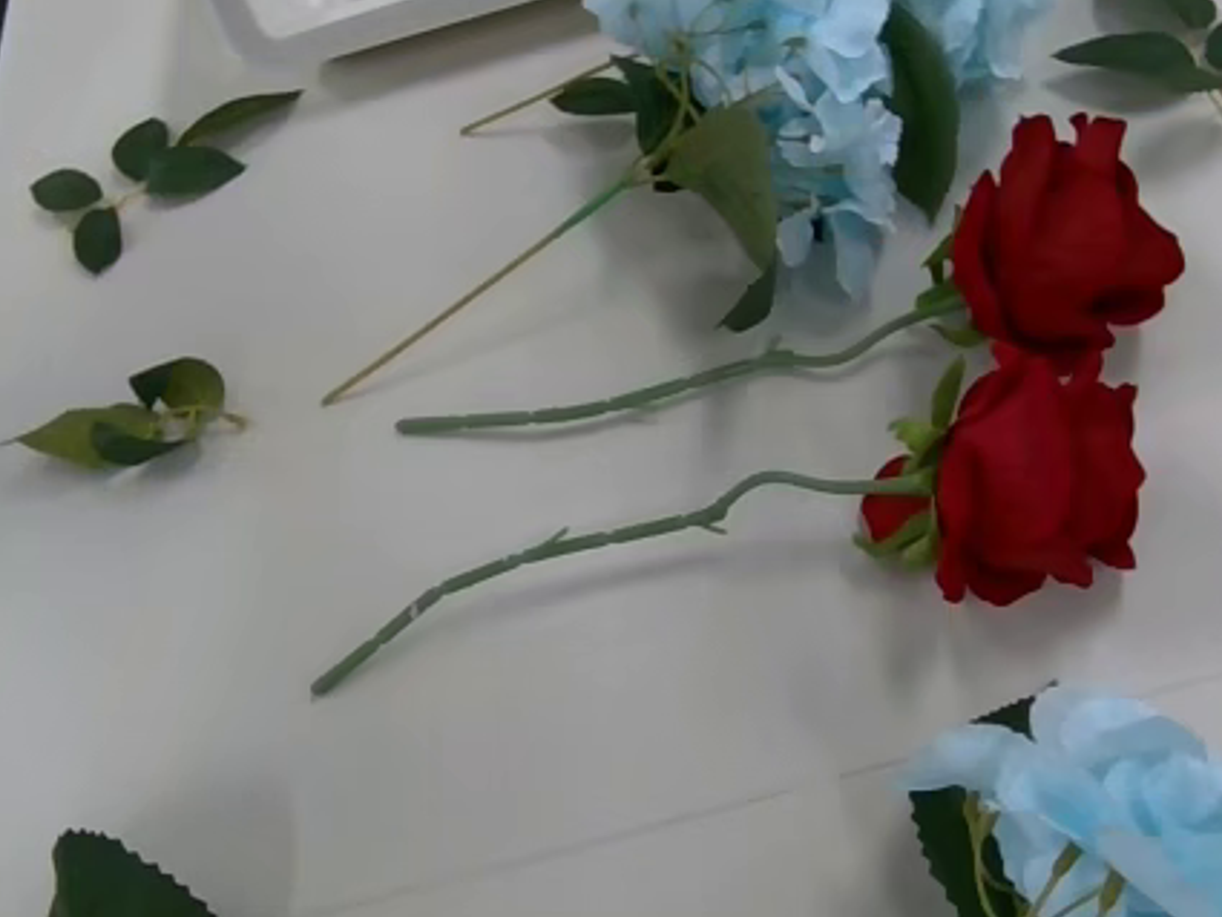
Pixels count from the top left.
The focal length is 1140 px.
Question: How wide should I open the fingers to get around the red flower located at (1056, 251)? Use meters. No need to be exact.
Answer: 0.06 meters

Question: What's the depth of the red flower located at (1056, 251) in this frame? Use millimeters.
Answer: 389 millimeters

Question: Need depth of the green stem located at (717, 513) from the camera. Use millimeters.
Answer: 432 millimeters

